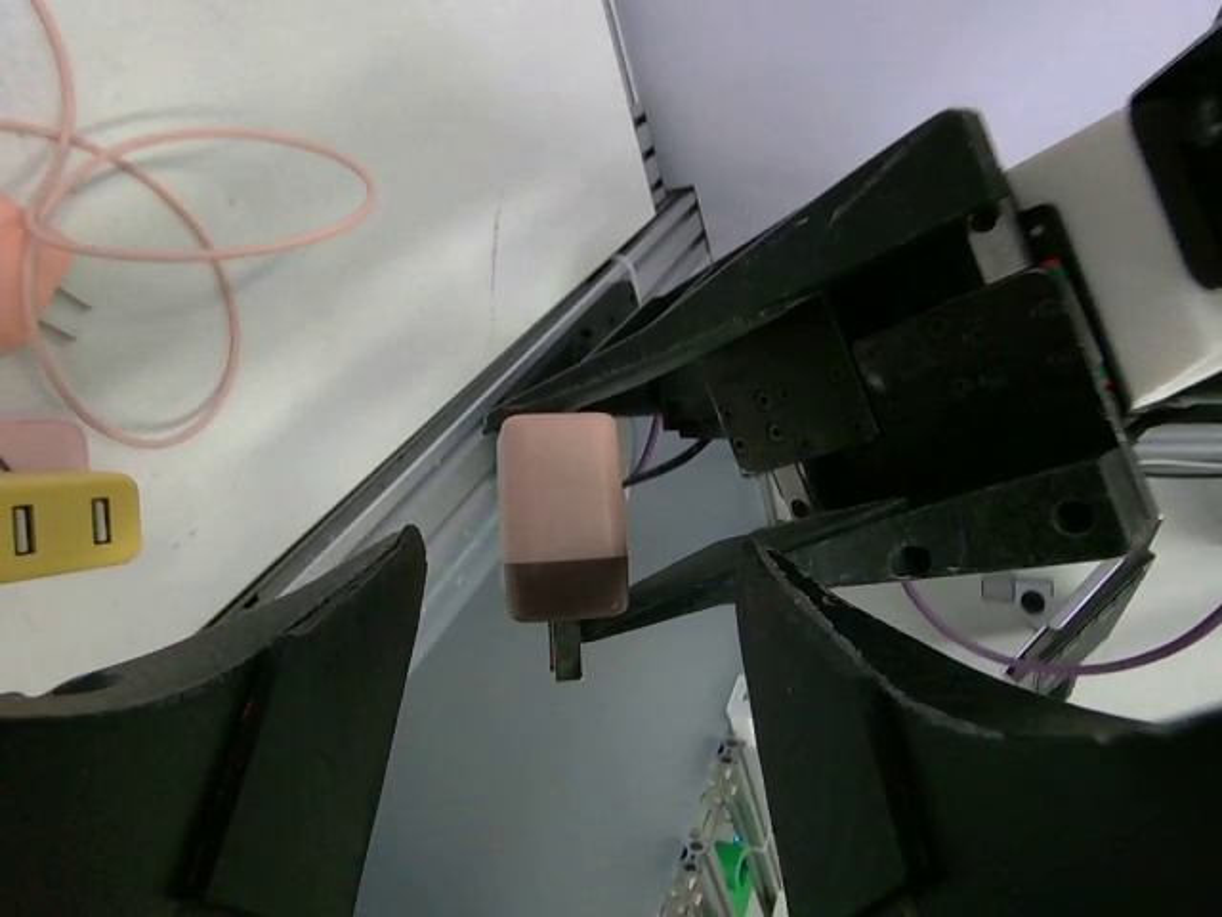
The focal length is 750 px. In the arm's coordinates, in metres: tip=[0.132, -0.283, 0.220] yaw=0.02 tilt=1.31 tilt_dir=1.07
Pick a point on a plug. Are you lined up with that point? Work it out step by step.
Plug: at (73, 520)
Spot straight below the gripper: (525, 551)
Error right in the image ≈ -0.027 m
Error up in the image ≈ 0.007 m
Image right, in the arm's axes = (cos(yaw), sin(yaw)) = (cos(0.02), sin(0.02)) = (1.000, 0.020)
Image up, in the arm's axes = (-sin(yaw), cos(yaw)) = (-0.020, 1.000)
Move = error right · image right + error up · image up = -0.027 · (1.000, 0.020) + 0.007 · (-0.020, 1.000) = (-0.027, 0.006) m
New position = tip + move = (0.132, -0.283) + (-0.027, 0.006) = (0.105, -0.277) m
Distance to move = √((-0.027)² + 0.006²) = 0.028 m
Lined up (within 0.02 m)? 0.028 ≥ 0.02, so no
